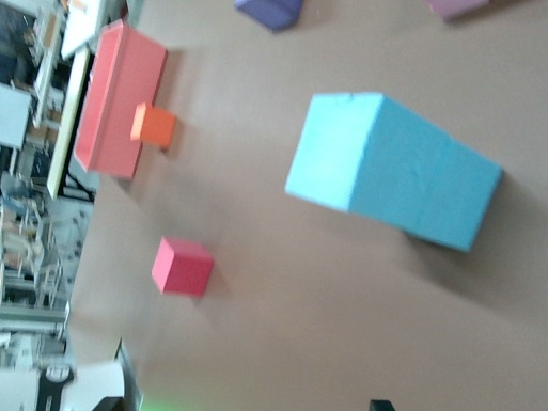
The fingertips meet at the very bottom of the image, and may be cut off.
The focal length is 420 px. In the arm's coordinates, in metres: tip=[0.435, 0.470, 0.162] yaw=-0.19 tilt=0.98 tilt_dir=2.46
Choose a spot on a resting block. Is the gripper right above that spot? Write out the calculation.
Resting block: pixel (372, 159)
Going straight down, the gripper lands at: (474, 393)
Offset right in the picture ~ 0.026 m (measured parallel to the ground, though from here the point appears left of the landing spot)
Offset up in the picture ~ 0.118 m
Picture right, in the arm's axes = (cos(yaw), sin(yaw)) = (cos(-0.19), sin(-0.19)) = (0.982, -0.189)
Picture up, in the arm's axes = (-sin(yaw), cos(yaw)) = (0.189, 0.982)
Move = offset right * picture right + offset up * picture up = 0.026 * (0.982, -0.189) + 0.118 * (0.189, 0.982) = (0.048, 0.111) m
Goal = tip + move = (0.435, 0.470) + (0.048, 0.111) = (0.483, 0.581) m
Length of the move = sqrt(0.048**2 + 0.111**2) = 0.121 m
Lined up (within 0.02 m)? 0.121 >= 0.02, so no
